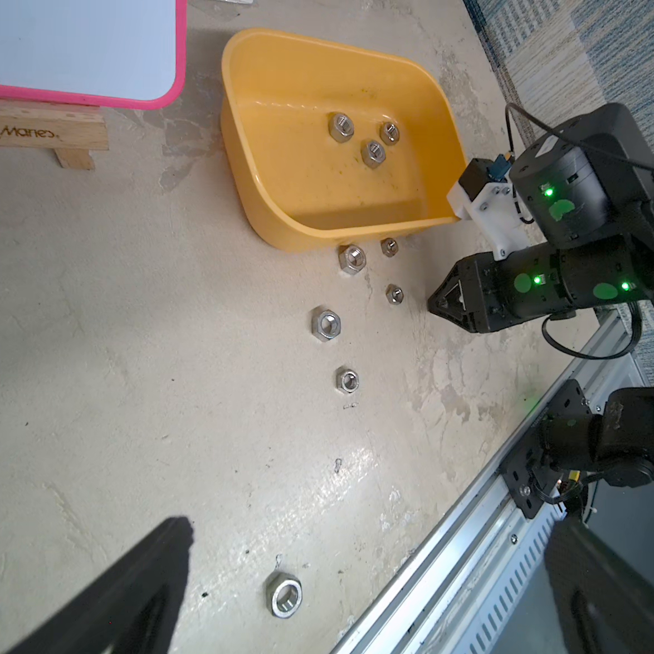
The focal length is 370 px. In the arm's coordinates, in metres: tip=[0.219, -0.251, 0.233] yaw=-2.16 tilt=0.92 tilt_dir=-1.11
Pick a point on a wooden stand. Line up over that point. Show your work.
Wooden stand: pixel (4, 128)
Where the gripper would land: (211, 477)
Gap right in the image ≈ -0.135 m
Gap up in the image ≈ 0.173 m
Image right, in the arm's axes = (cos(yaw), sin(yaw)) = (cos(-2.16), sin(-2.16)) = (-0.556, -0.831)
Image up, in the arm's axes = (-sin(yaw), cos(yaw)) = (0.831, -0.556)
Move = gap right · image right + gap up · image up = -0.135 · (-0.556, -0.831) + 0.173 · (0.831, -0.556) = (0.219, 0.016) m
Target = tip + move = (0.219, -0.251) + (0.219, 0.016) = (0.438, -0.235) m
Length of the move = √(0.219² + 0.016²) = 0.220 m
Already lined up (within 0.02 m)? 0.220 ≥ 0.02, so no
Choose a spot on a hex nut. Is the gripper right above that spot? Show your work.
Hex nut: pixel (327, 321)
Where the gripper would land: (211, 477)
Gap right in the image ≈ 0.084 m
Gap up in the image ≈ 0.122 m
Image right, in the arm's axes = (cos(yaw), sin(yaw)) = (cos(-2.16), sin(-2.16)) = (-0.556, -0.831)
Image up, in the arm's axes = (-sin(yaw), cos(yaw)) = (0.831, -0.556)
Move = gap right · image right + gap up · image up = 0.084 · (-0.556, -0.831) + 0.122 · (0.831, -0.556) = (0.055, -0.138) m
Target = tip + move = (0.219, -0.251) + (0.055, -0.138) = (0.274, -0.389) m
Length of the move = √(0.055² + (-0.138)²) = 0.149 m
Lined up (within 0.02 m)? 0.149 ≥ 0.02, so no
